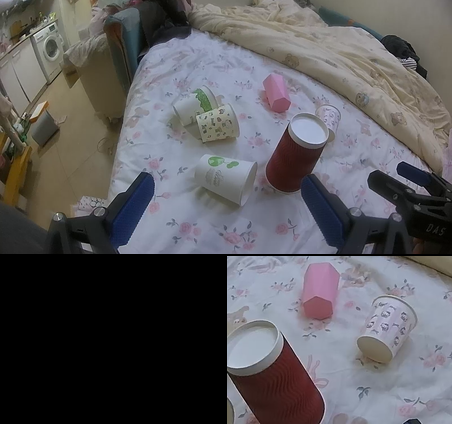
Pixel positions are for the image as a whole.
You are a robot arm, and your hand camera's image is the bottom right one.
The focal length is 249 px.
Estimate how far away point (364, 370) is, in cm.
32.4
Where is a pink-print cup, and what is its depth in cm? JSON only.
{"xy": [388, 330], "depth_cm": 29.7}
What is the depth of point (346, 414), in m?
0.286
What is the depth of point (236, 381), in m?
0.217
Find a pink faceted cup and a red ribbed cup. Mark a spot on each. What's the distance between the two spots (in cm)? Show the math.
Pink faceted cup: pixel (320, 291), depth ≈ 39.5 cm
Red ribbed cup: pixel (279, 384), depth ≈ 22.0 cm
Difference in the image plane ≈ 13.7 cm
Depth difference = 39.5 − 22.0 = 17.5 cm
Total distance = √(difference in the image plane² + depth difference²) = √(13.7² + 17.5²) = 22.2 cm
